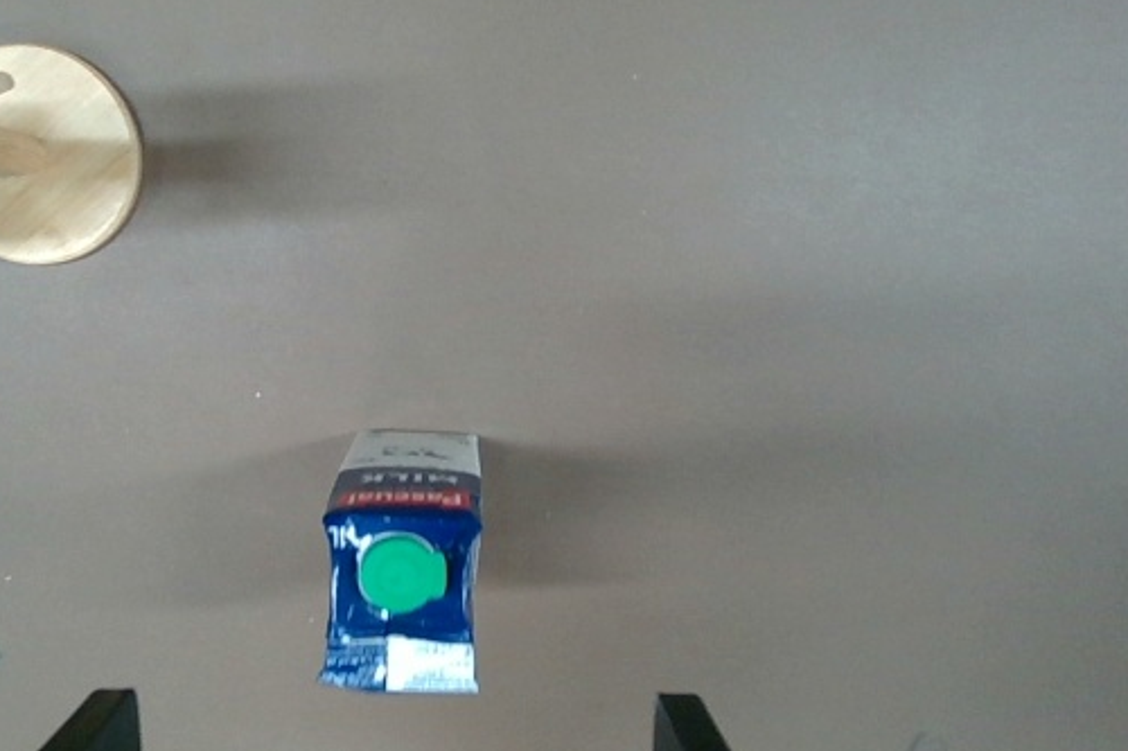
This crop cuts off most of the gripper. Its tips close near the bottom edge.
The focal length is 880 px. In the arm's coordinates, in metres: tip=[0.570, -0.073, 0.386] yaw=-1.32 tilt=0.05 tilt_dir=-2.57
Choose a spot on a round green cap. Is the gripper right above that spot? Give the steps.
Round green cap: at (402, 569)
Where the gripper would land: (421, 468)
Gap right in the image ≈ -0.007 m
Gap up in the image ≈ -0.028 m
Image right, in the arm's axes = (cos(yaw), sin(yaw)) = (cos(-1.32), sin(-1.32)) = (0.248, -0.969)
Image up, in the arm's axes = (-sin(yaw), cos(yaw)) = (0.969, 0.248)
Move = gap right × image right + gap up × image up = -0.007 × (0.248, -0.969) + (-0.028) × (0.969, 0.248) = (-0.029, 0.000) m
Goal = tip + move = (0.570, -0.073) + (-0.029, 0.000) = (0.541, -0.073) m
Length of the move = √((-0.029)² + 0.000²) = 0.029 m
Lined up (within 0.02 m)? 0.029 ≥ 0.02, so no
